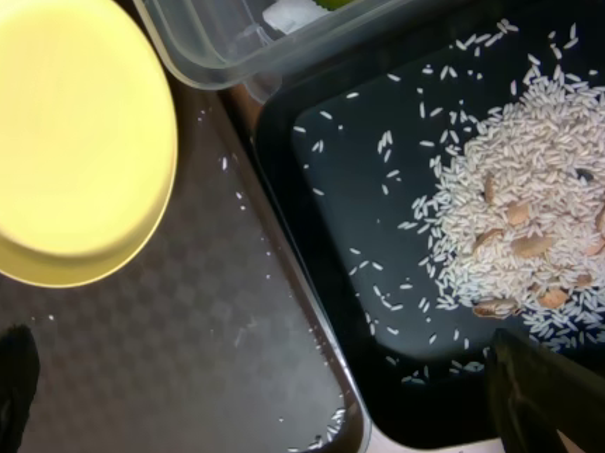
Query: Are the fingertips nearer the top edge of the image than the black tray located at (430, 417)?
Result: yes
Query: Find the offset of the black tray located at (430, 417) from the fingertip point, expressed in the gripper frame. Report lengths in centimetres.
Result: 9.5 to the right, 13.9 down, 10.4 forward
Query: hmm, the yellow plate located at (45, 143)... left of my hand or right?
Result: left
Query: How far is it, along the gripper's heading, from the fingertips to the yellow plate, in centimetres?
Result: 20.3
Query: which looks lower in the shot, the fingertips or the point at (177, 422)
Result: the point at (177, 422)
